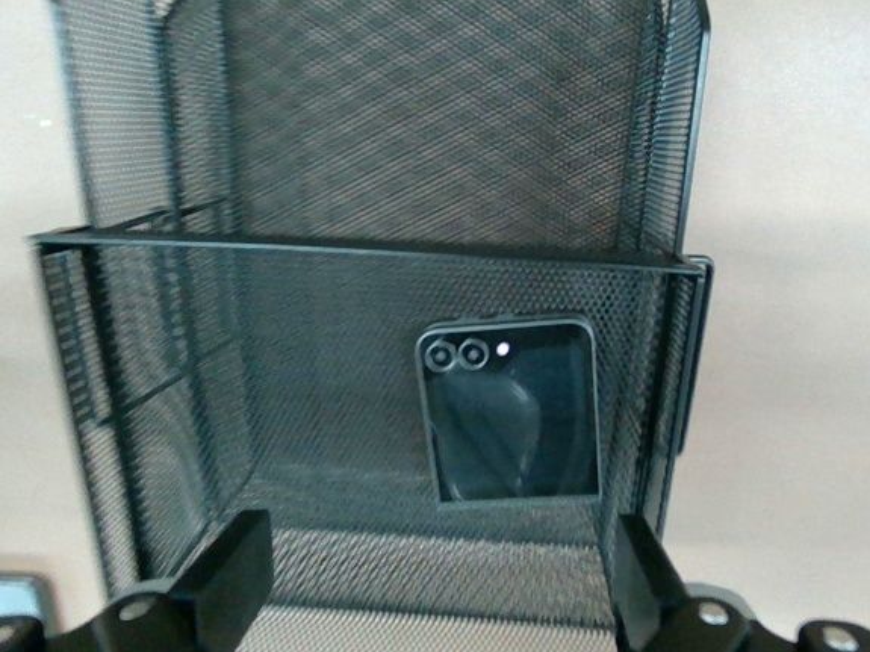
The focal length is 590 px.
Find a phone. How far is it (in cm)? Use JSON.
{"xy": [509, 400], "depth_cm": 24.2}
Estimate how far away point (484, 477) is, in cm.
25.2
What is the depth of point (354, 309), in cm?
37.0
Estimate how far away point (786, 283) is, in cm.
36.9
